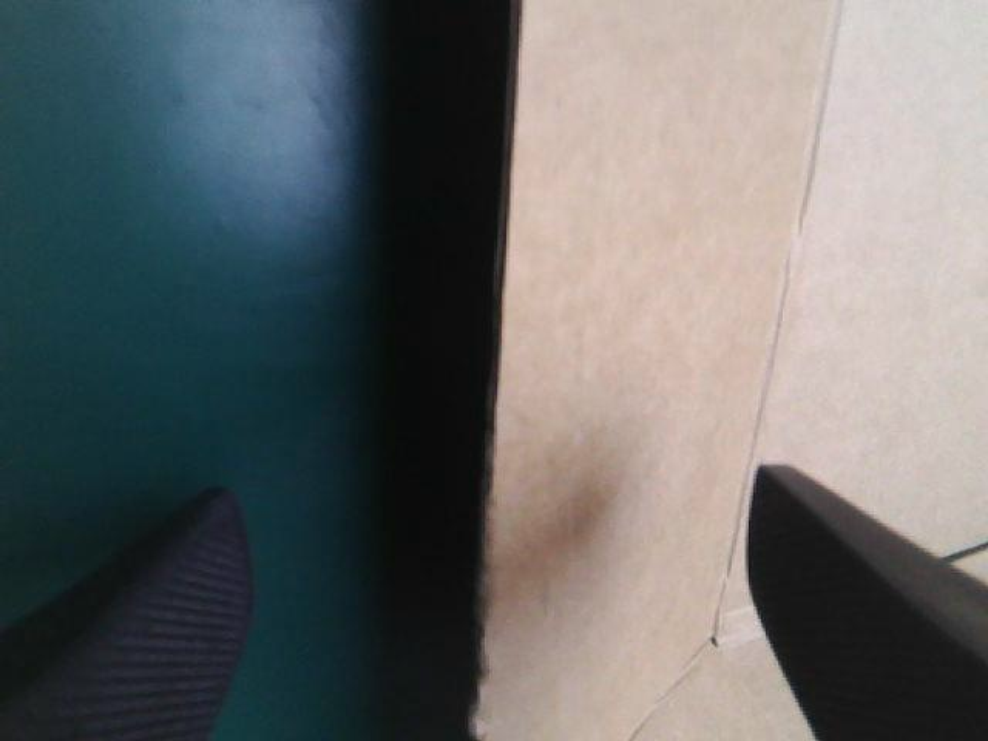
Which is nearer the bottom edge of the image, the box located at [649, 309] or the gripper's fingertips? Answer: the gripper's fingertips
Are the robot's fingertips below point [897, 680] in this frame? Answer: nope
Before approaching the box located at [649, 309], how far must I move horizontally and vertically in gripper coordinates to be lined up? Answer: 2.5 cm right and 3.2 cm up
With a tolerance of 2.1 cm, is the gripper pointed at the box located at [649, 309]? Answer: nope
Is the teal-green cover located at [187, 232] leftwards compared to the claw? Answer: yep
